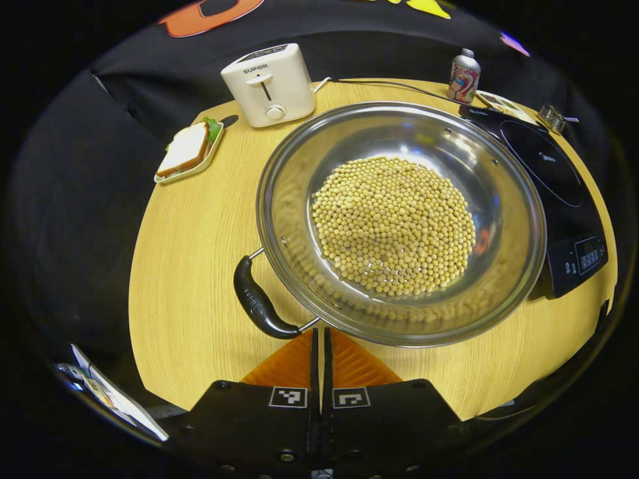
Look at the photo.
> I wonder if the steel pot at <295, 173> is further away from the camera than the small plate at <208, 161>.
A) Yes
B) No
B)
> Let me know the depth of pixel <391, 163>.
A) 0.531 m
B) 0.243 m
B)
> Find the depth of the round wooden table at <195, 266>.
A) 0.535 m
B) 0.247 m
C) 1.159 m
B)
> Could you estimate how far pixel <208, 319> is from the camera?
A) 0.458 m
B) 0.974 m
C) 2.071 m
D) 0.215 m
D)
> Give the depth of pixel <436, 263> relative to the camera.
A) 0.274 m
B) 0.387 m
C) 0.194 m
C)
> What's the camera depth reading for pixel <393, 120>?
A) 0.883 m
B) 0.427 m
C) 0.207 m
C)
